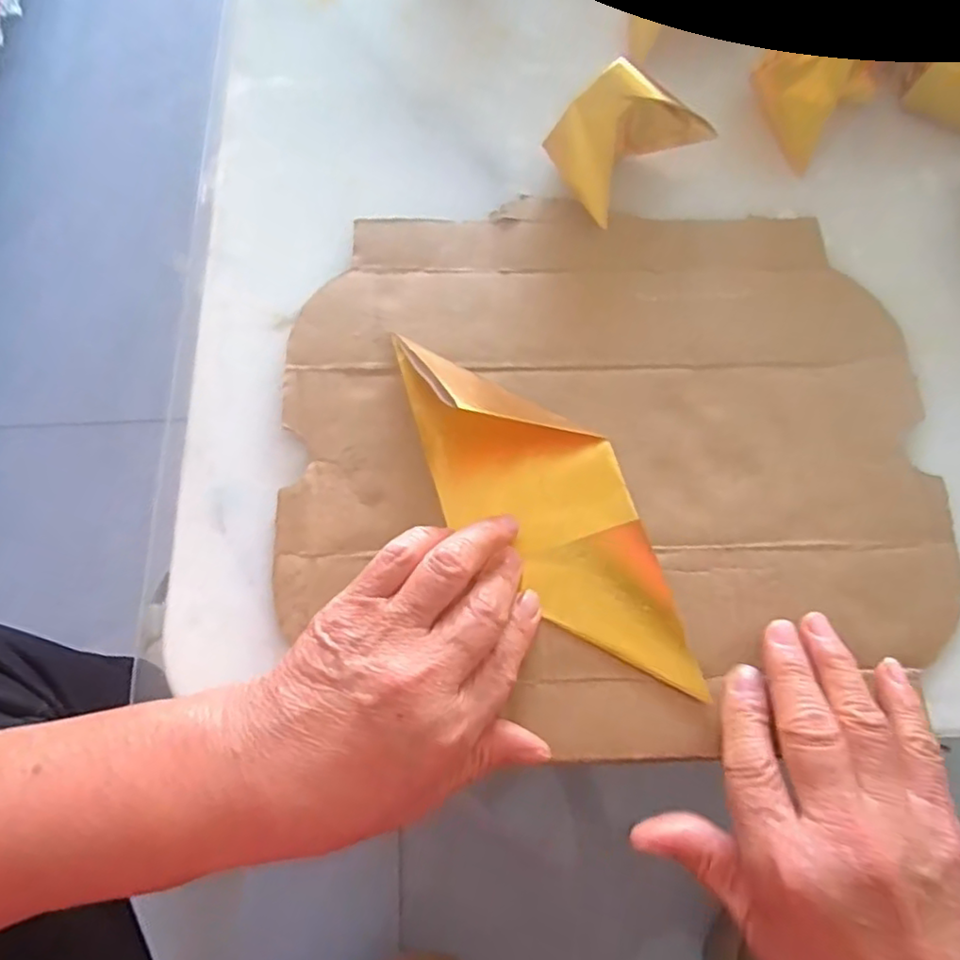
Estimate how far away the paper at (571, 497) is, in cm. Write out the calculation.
Edges: (403, 383), (699, 667)
Real size ≈ 19.5 cm
Size in the image = sqrt((699 - 403)^2 + (667 - 383)^2) = 410 px
Focal length ≈ 650 px
Depth = focal length * real size / size in the image = 650 * 19.5 / 410 = 30.9 cm
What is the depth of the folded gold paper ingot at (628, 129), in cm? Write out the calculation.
Edges: (573, 195), (683, 104)
Real size ≈ 7.6 cm
Size in the image = sqrt((683 - 573)^2 + (195 - 104)^2) = 143 px
Depth = focal length * real size / size in the image = 650 * 7.6 / 143 = 34.5 cm
